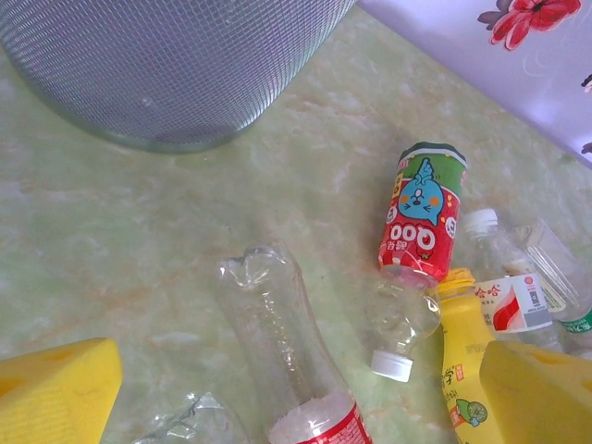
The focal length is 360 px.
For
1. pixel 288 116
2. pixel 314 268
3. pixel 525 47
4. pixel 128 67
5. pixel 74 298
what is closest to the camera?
pixel 128 67

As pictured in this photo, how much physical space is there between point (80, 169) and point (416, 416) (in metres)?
0.330

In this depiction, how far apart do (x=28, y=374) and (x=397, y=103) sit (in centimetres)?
43.3

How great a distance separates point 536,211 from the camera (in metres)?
0.493

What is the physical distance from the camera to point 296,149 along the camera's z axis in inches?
13.37

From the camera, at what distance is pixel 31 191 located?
0.232 metres

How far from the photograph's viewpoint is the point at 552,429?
2.86 inches

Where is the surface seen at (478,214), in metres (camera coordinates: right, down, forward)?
(0.189, -0.008, 0.373)

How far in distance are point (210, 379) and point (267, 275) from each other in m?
0.084

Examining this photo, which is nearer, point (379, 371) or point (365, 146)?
point (379, 371)

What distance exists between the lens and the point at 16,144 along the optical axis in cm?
23.6

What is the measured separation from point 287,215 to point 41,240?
17.7 cm

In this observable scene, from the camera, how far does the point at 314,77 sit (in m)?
0.379

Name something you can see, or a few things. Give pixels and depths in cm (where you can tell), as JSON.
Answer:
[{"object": "bin", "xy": [177, 65], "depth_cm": 19.0}, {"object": "clear bottle", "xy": [278, 334]}, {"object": "yellow bottle", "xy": [460, 355], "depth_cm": 29.7}]

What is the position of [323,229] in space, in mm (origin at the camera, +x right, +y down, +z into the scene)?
(24, 7, 325)

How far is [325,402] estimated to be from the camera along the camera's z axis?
225 millimetres

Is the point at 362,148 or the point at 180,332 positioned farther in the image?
the point at 362,148

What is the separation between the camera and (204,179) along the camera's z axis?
0.949 feet
